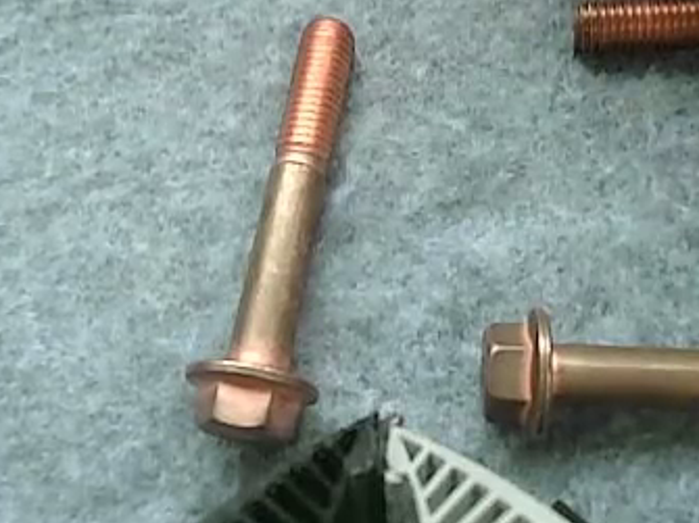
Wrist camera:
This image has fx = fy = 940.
**Question:** Can you tell how far the spot at (88, 436) is from the camera?
A) 15.8 centimetres
B) 8.0 centimetres
C) 4.0 centimetres
**Answer:** A

**Question:** checking depth order, the spot at (364, 303) or the spot at (355, 492) nearer the camera?
A) the spot at (355, 492)
B) the spot at (364, 303)
**Answer:** A

**Question:** Determine whether the spot at (326, 136) is positioned at a distance of less than 9.8 centimetres from the camera.
A) No
B) Yes
**Answer:** A

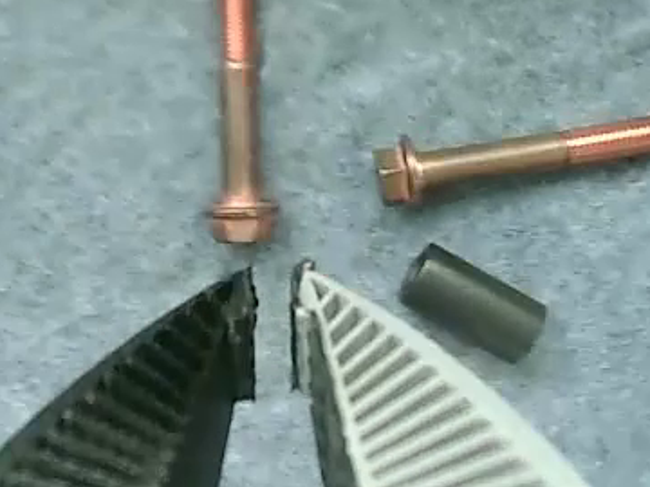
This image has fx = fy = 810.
**Question:** Can you tell how far the spot at (92, 468) is from the camera?
A) 8.6 centimetres
B) 4.6 centimetres
**Answer:** A

**Question:** checking depth order, the spot at (320, 13) or the spot at (195, 397) nearer the camera?
A) the spot at (195, 397)
B) the spot at (320, 13)
**Answer:** A

**Question:** Determine whether the spot at (266, 172) is positioned at a distance of less than 10 centimetres from the camera.
A) Yes
B) No
**Answer:** B

